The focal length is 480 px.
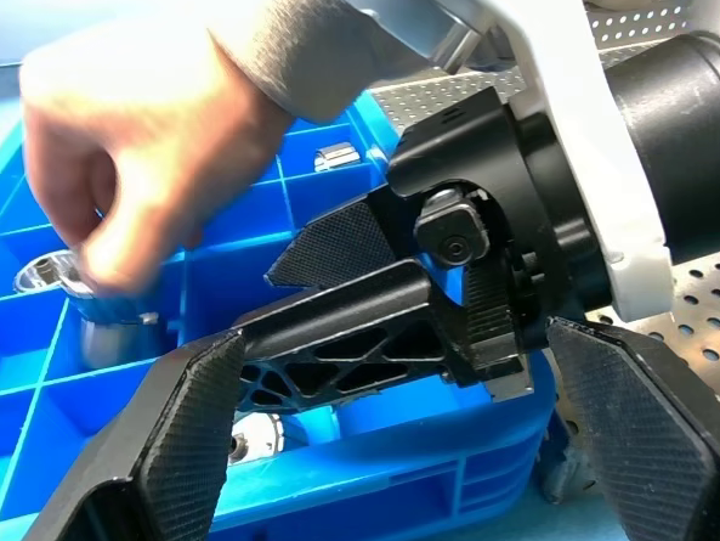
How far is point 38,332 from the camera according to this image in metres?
0.220

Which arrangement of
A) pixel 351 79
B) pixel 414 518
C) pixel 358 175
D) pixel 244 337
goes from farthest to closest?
pixel 358 175, pixel 414 518, pixel 351 79, pixel 244 337

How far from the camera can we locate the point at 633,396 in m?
0.075

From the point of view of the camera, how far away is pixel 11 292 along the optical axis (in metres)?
0.236

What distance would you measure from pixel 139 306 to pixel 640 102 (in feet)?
0.620

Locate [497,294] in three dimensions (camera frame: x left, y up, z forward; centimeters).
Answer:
(-3.1, -0.5, 10.8)

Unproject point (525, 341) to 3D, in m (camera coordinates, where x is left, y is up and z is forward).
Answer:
(-0.039, -0.017, 0.113)

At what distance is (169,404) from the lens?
71 millimetres

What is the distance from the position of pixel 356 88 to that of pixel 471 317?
7.2cm

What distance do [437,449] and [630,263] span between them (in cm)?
6.8

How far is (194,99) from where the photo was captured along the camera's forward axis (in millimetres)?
132

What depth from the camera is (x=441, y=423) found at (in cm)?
13.4

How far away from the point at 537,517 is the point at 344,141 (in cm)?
23.9

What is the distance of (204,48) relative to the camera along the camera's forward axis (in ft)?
0.421

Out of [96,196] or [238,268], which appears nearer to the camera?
[96,196]

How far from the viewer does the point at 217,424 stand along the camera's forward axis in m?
0.087

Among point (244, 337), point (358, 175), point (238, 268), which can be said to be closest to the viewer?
point (244, 337)

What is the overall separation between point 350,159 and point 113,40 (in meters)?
0.168

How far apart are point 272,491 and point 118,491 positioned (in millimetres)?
68

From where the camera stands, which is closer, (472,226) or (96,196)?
(472,226)

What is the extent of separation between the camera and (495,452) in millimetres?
142

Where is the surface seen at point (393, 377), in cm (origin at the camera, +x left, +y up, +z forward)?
(-0.7, -2.4, 10.6)
